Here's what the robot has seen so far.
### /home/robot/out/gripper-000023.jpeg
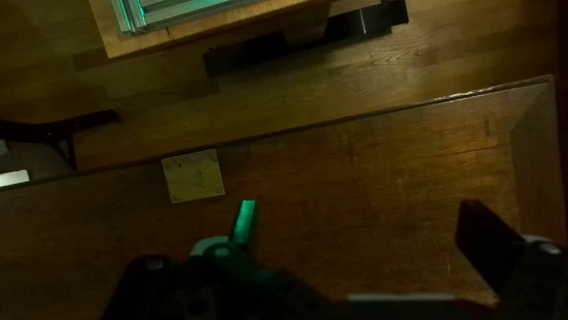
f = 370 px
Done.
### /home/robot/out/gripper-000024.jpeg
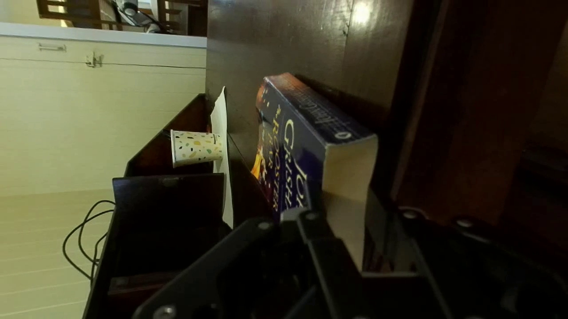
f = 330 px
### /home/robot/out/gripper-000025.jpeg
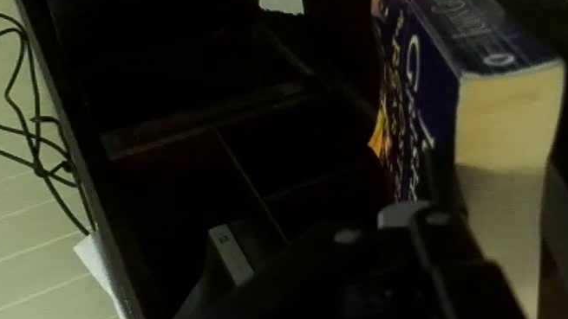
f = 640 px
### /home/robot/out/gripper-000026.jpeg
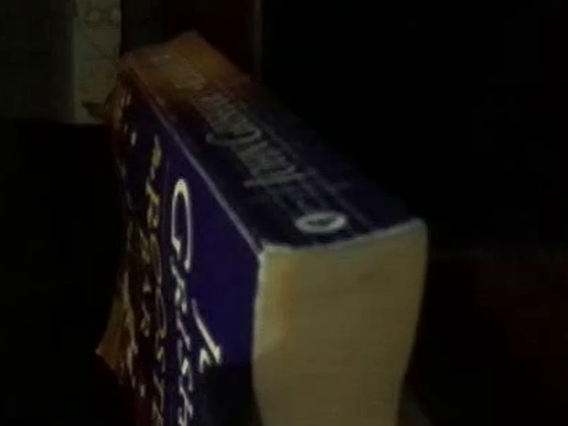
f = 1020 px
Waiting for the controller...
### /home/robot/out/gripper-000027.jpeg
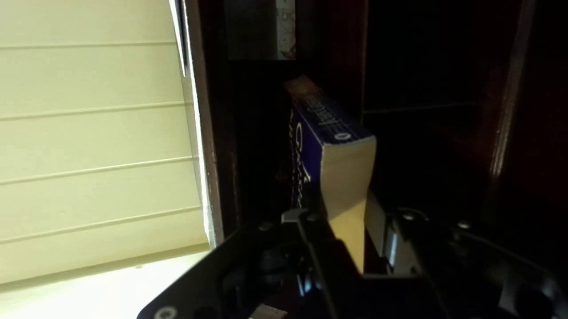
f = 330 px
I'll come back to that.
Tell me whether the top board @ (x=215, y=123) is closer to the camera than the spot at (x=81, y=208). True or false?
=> True.
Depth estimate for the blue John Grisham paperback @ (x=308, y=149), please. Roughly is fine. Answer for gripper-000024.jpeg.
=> Around 0.18 m.
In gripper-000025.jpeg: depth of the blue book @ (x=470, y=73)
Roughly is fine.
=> Around 0.14 m.
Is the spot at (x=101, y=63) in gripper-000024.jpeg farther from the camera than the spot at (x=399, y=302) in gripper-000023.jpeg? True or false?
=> True.
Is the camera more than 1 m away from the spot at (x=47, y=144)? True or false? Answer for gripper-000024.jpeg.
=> True.
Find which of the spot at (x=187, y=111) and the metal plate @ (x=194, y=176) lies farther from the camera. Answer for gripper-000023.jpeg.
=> The spot at (x=187, y=111).
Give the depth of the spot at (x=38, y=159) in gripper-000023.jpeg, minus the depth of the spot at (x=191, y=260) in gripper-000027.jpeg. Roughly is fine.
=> 0.85 m.
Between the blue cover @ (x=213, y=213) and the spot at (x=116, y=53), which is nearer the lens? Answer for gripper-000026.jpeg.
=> The blue cover @ (x=213, y=213).
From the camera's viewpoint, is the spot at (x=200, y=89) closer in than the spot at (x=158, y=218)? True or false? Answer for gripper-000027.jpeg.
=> True.
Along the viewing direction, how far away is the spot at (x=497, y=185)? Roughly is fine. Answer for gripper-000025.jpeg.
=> Around 0.15 m.
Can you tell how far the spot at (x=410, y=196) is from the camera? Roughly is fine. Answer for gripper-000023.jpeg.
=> Around 0.51 m.
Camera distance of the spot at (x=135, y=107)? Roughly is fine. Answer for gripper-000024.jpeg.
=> Around 1.43 m.
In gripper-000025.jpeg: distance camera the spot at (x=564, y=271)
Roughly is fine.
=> Around 0.15 m.
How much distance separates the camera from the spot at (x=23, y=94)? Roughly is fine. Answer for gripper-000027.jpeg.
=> Around 0.41 m.
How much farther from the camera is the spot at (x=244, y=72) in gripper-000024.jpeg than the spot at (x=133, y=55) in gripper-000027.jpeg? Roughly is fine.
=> 0.09 m.
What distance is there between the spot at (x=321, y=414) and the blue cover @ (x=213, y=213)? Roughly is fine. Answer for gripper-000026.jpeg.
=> Around 0.04 m.
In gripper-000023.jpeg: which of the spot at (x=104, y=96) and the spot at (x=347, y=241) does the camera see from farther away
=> The spot at (x=104, y=96).
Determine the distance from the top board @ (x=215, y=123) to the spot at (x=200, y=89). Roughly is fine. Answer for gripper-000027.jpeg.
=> Around 0.02 m.
